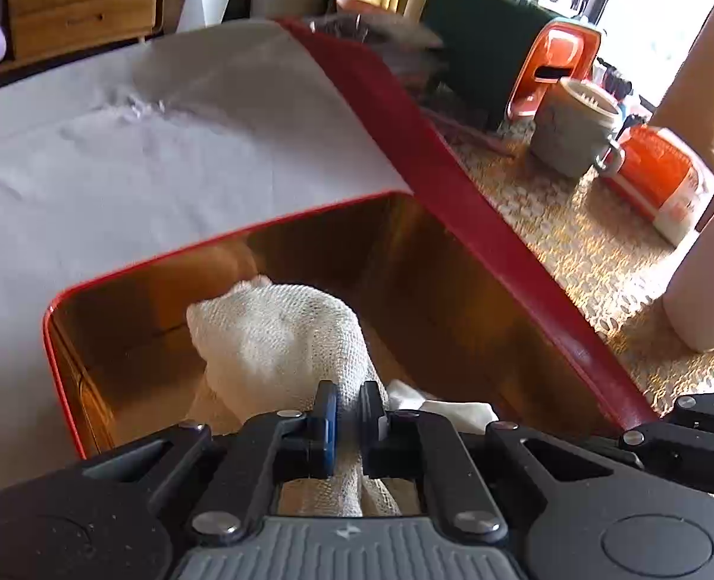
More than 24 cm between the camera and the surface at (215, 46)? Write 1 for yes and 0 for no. 1
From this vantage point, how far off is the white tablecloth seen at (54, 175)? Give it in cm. 26 cm
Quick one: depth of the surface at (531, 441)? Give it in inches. 3 in
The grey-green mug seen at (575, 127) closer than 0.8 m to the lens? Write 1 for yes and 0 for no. 1
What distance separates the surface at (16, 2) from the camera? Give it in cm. 80 cm
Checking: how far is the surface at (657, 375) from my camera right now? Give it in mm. 271 mm
